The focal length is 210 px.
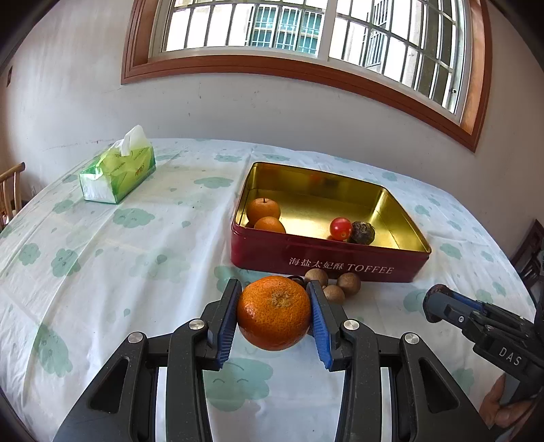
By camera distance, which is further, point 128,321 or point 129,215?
point 129,215

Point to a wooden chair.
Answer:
(9, 190)

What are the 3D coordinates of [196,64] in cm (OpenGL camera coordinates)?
(-25.8, 55.4, -49.8)

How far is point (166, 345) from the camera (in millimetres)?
68

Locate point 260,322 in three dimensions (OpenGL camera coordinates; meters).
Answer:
(-0.006, -0.044, -0.092)

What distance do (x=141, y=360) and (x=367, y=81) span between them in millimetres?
788

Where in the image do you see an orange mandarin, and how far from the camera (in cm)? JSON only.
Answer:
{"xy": [273, 312], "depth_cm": 9.3}

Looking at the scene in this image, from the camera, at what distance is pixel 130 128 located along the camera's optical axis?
633mm

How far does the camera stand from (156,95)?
562mm

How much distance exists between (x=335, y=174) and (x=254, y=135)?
441mm

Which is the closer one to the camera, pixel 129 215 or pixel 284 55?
pixel 129 215

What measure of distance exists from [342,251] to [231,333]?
13.9 centimetres

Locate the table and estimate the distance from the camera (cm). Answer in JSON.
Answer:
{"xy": [101, 272], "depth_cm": 16.6}

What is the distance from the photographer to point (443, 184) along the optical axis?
695 millimetres

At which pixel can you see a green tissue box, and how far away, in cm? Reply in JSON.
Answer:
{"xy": [117, 169], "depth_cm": 25.0}

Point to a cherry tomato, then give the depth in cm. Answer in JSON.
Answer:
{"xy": [341, 228], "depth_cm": 25.5}

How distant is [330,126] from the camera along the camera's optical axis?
627 millimetres

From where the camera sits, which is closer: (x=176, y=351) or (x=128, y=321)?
(x=176, y=351)

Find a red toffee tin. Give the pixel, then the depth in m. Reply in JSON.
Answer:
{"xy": [326, 261], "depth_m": 0.201}

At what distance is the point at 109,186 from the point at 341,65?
0.802m

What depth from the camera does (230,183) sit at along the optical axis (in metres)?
0.353

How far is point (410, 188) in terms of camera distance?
519mm

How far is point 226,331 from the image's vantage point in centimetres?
8.1
